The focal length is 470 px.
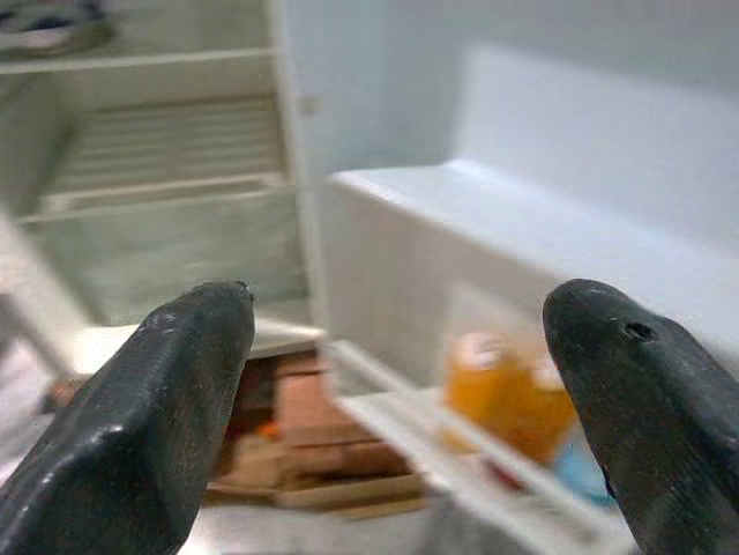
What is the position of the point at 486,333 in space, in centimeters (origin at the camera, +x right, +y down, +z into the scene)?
(11.3, 5.4, 46.8)

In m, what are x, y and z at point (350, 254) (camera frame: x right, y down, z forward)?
(-0.023, -0.024, 0.474)

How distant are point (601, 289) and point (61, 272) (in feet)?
2.53

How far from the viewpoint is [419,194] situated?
35.6 centimetres

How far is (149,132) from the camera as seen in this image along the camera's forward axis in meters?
0.77

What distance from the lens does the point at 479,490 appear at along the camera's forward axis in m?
0.52

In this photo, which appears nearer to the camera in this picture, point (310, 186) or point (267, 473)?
point (310, 186)

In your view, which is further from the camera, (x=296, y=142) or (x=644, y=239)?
(x=296, y=142)

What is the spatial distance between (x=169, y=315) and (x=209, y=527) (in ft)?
2.84

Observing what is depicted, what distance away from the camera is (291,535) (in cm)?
79.3

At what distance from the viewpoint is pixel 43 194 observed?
0.64 metres

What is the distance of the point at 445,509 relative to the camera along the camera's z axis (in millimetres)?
818

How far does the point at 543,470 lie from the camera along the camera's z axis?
0.43 meters

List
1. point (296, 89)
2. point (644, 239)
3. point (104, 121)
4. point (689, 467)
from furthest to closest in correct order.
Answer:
1. point (104, 121)
2. point (296, 89)
3. point (644, 239)
4. point (689, 467)

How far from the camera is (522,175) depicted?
0.35 m

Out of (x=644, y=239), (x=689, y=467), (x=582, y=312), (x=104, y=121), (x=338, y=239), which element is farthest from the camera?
(x=104, y=121)

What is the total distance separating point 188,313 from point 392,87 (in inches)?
13.65

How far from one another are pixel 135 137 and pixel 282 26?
549 millimetres

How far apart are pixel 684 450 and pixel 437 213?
0.952ft

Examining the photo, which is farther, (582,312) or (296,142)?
(296,142)

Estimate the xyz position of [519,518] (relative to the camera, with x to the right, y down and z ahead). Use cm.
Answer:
(15.2, 24.9, 48.9)

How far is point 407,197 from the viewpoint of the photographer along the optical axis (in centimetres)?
35.7

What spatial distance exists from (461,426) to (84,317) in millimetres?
598
